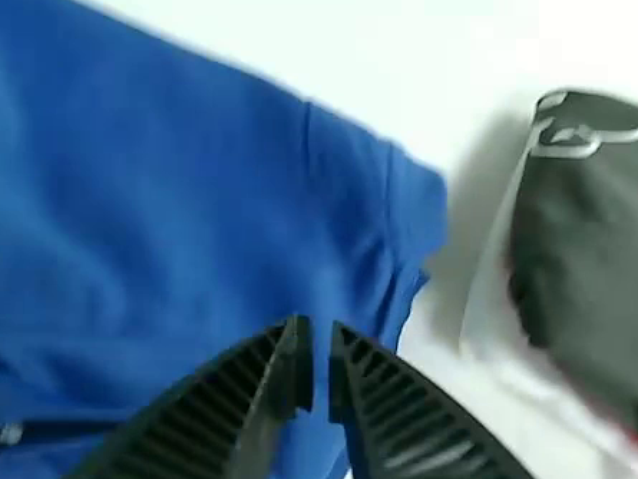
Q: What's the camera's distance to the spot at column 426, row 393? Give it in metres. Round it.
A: 0.11 m.
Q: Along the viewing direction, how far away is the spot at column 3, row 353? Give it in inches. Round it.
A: 9 in.
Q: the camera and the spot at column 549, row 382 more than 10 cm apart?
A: Yes.
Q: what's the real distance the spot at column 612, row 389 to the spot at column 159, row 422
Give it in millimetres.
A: 166 mm.
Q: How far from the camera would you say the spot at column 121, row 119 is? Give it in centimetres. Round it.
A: 25 cm.
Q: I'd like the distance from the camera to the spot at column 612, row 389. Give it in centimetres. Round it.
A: 21 cm.
